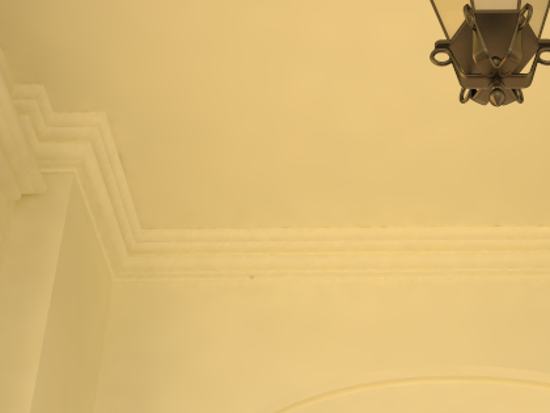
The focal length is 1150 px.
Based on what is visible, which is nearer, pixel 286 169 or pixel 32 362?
pixel 32 362

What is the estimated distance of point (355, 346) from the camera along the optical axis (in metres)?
7.31

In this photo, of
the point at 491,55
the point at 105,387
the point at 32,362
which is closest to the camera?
the point at 491,55

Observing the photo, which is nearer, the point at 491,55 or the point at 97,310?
the point at 491,55

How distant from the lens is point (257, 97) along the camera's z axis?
22.9 feet

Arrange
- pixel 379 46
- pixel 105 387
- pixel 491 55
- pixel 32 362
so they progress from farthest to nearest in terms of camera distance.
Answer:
pixel 105 387 > pixel 379 46 > pixel 32 362 > pixel 491 55

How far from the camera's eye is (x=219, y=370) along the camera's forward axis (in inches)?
287

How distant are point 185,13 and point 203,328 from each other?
1.98 m

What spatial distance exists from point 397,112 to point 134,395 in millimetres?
2348

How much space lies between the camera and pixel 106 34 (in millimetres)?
6748

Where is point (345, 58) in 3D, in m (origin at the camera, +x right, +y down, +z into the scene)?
(0.40, -0.79, 6.73)

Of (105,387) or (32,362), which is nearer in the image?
(32,362)

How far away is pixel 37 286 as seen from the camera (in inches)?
259

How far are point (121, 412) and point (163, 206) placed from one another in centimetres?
137

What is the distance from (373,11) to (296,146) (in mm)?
1073

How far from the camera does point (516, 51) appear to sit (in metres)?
3.50

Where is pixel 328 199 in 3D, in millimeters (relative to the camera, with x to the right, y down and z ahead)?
(339, -39, 7551)

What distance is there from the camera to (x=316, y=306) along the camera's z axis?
7.57m

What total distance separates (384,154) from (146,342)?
192 cm

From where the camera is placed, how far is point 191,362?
7358 millimetres

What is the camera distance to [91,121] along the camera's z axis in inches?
281

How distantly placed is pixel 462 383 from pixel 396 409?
51cm

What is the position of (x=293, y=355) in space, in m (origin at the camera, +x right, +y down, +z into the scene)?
(0.11, 0.93, 7.32)
